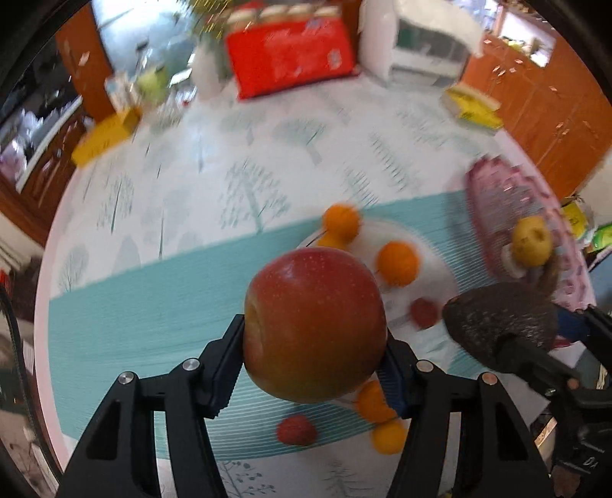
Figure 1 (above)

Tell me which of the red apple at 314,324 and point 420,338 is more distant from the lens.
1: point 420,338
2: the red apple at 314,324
1
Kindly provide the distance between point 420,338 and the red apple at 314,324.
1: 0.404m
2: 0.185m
2
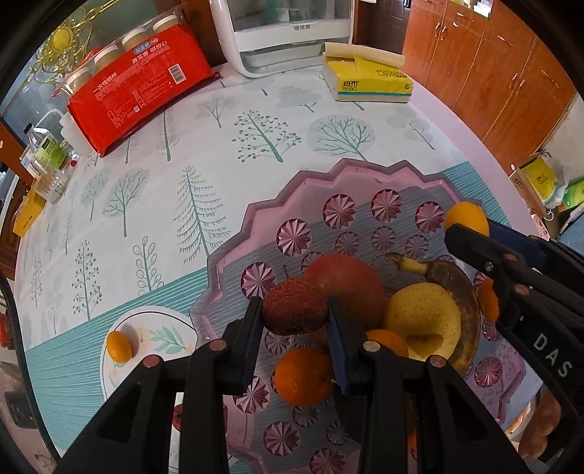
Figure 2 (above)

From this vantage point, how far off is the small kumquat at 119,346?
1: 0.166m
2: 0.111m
1
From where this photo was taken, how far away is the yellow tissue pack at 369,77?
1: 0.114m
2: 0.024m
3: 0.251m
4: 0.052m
3
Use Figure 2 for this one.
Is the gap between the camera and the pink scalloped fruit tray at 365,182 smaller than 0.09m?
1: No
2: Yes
1
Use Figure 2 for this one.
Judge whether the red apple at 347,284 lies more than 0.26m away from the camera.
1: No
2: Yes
1
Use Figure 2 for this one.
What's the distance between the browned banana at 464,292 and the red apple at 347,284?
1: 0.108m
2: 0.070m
1
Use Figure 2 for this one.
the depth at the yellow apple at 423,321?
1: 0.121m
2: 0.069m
1
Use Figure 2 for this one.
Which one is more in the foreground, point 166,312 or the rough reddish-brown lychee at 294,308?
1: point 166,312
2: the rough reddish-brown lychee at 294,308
2
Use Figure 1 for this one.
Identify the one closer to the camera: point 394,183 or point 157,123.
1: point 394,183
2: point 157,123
1
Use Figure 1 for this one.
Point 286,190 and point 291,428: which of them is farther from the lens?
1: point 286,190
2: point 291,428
1
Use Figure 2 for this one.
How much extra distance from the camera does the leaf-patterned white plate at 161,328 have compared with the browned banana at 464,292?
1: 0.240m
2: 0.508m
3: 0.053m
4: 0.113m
3
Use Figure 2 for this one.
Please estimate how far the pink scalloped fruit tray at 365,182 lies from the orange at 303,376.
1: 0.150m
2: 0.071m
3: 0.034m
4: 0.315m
1
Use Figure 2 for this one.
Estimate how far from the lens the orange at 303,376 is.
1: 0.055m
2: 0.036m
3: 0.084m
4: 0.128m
4
